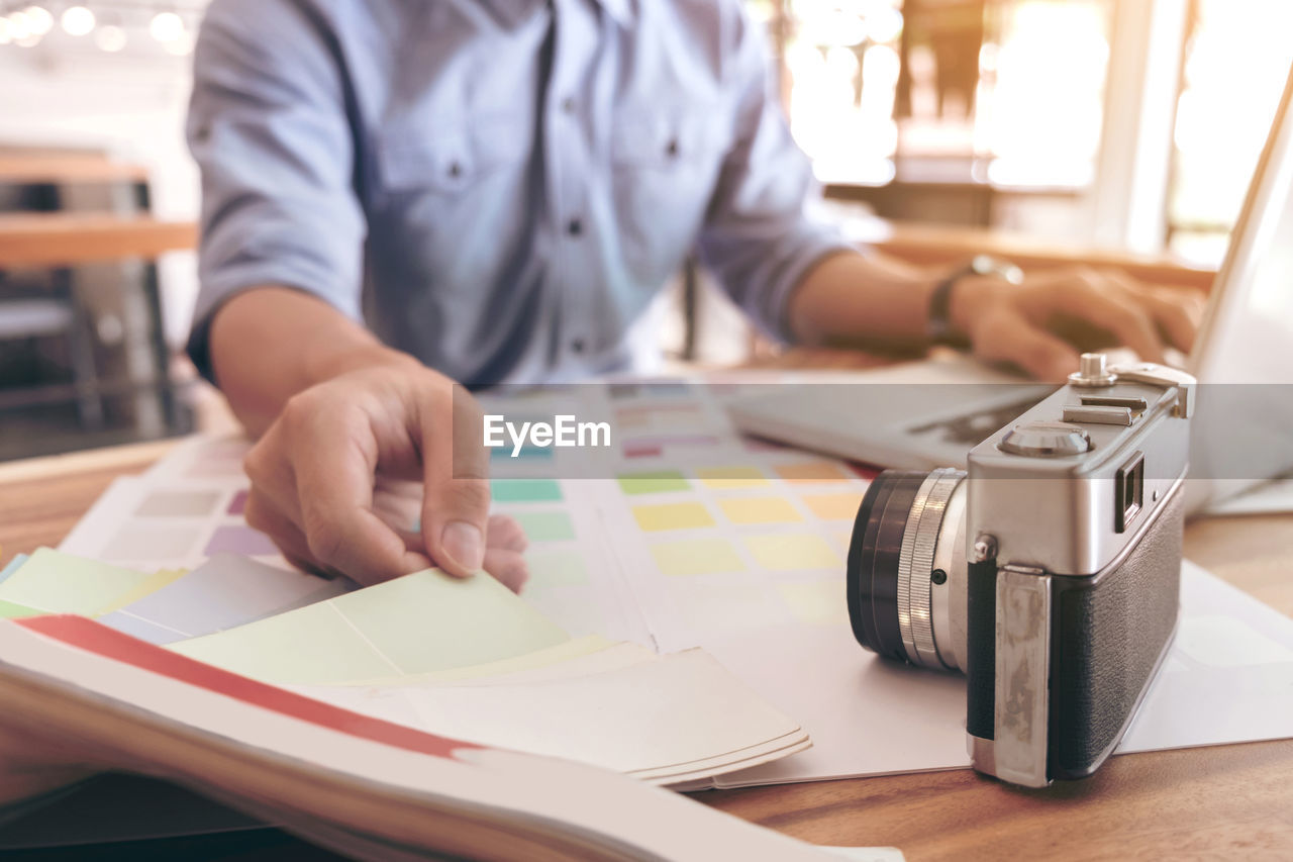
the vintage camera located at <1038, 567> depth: 29.9 centimetres
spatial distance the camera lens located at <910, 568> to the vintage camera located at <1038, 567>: 5.1 centimetres
